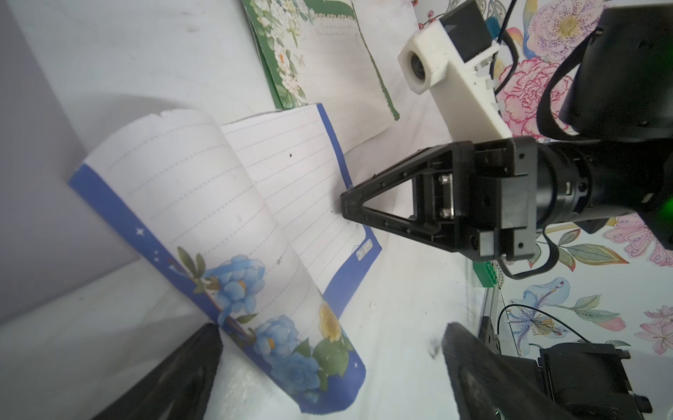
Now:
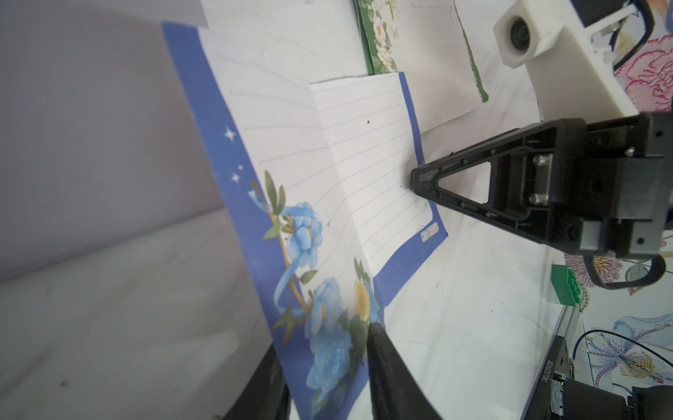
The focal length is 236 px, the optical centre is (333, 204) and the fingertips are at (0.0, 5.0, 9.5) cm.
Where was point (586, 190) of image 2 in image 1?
[480, 204]
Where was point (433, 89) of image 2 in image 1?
[348, 112]
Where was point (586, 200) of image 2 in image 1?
[481, 212]
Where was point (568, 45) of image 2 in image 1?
[454, 77]
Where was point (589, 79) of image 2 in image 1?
[474, 106]
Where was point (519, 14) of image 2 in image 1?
[413, 50]
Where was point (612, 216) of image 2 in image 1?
[499, 226]
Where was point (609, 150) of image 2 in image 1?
[492, 168]
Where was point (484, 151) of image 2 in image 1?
[398, 174]
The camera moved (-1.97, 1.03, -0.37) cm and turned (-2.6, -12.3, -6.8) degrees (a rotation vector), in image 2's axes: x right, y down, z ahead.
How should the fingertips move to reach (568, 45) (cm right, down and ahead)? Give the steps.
Same point in image 1: (454, 77)
Lens distortion: small, but non-square pixels can throw off triangulation
Depth ≈ 12.2 cm
Right of the camera ≈ 12.2 cm
Down from the camera ≈ -7.7 cm
Offset = (right, down, depth) − fingertips = (12.2, -7.7, 12.2) − (0.0, 5.0, 9.5) = (12.2, -12.7, 2.7) cm
Between the fingers? no
